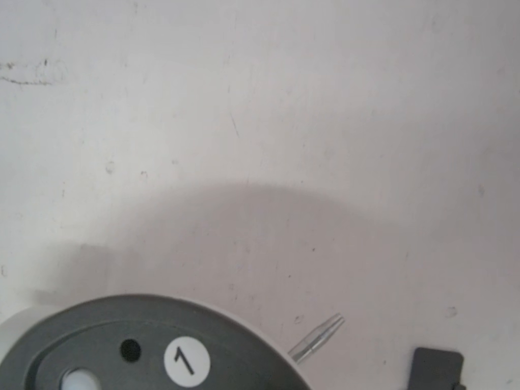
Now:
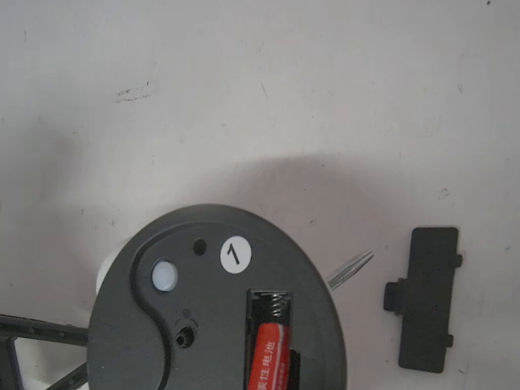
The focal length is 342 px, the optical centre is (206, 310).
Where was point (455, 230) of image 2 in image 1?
[459, 357]
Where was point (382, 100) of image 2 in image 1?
[391, 177]
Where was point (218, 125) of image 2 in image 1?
[168, 158]
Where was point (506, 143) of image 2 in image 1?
out of view
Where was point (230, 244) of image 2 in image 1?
moved
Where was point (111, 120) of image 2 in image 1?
out of view
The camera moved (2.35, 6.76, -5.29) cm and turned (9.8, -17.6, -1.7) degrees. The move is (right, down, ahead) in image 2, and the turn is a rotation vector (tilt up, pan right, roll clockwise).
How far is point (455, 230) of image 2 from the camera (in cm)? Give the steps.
In image 1: (459, 357)
Lens distortion: small, but non-square pixels can throw off triangulation
Depth ≈ 13.9 cm
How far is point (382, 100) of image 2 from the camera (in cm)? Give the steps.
In image 1: (391, 177)
Lens distortion: small, but non-square pixels can throw off triangulation
Depth ≈ 15.7 cm
